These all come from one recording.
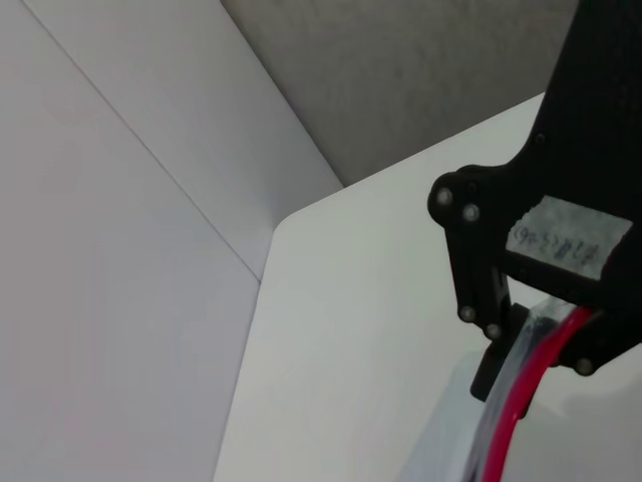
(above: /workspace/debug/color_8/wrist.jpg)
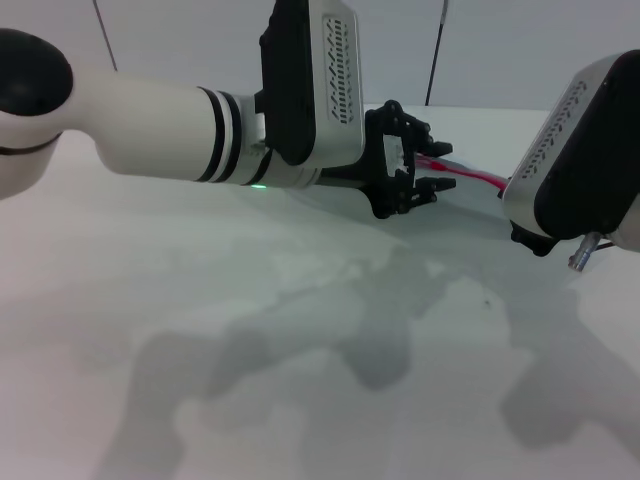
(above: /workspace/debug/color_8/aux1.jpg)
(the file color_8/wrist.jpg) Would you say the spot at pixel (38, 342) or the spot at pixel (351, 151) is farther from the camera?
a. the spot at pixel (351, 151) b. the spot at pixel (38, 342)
a

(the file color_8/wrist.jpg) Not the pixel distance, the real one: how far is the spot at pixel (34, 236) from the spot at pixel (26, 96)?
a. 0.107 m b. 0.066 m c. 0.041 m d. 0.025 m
a

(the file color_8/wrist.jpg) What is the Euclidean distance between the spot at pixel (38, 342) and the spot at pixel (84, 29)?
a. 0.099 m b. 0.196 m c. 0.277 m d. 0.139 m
c

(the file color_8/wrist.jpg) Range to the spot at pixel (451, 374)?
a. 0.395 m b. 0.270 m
a

